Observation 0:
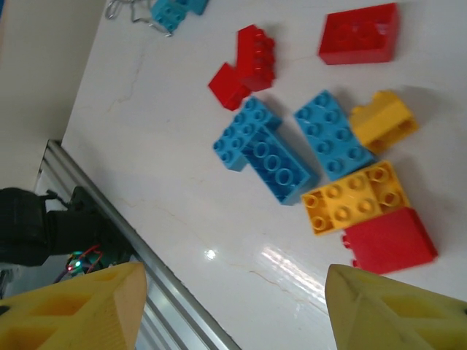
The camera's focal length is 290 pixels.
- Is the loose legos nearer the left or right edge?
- Right
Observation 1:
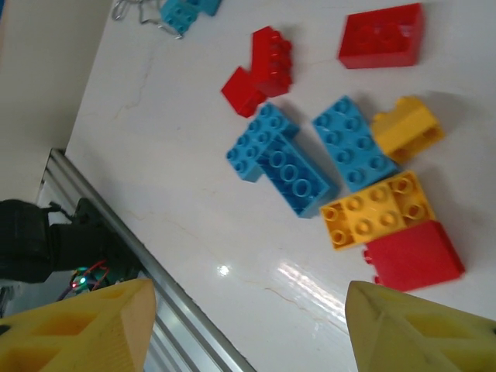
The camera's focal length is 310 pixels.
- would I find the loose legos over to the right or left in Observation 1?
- Right
